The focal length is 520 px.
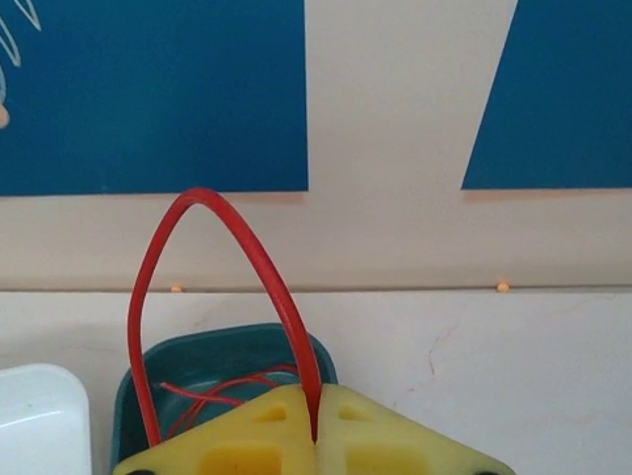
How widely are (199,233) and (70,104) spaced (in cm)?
15.6

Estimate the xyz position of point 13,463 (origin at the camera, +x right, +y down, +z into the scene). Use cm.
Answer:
(-24.2, 18.1, 40.8)

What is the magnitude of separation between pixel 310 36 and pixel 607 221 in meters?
0.316

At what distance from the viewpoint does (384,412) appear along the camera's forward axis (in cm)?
8.2

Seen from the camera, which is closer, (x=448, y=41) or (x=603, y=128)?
(x=448, y=41)

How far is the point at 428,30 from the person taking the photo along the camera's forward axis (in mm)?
310

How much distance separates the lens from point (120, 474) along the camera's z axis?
0.064 metres

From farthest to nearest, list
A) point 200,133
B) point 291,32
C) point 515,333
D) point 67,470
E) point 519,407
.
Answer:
point 515,333 > point 519,407 > point 67,470 > point 200,133 > point 291,32

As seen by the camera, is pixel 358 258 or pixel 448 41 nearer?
pixel 448 41

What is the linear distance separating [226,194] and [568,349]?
336 mm

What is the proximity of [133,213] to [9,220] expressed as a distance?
0.362 feet

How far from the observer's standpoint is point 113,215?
1.441ft

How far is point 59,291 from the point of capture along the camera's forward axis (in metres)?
0.515

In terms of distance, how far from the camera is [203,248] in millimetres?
476

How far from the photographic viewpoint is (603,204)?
17.24 inches

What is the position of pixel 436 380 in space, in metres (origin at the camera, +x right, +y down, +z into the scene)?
(0.106, 0.125, 0.455)

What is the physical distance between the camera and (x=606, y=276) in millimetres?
522

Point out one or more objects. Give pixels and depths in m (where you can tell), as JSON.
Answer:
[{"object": "thin red wire", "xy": [201, 196]}, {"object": "dark teal plastic tray", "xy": [220, 341], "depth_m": 0.415}]
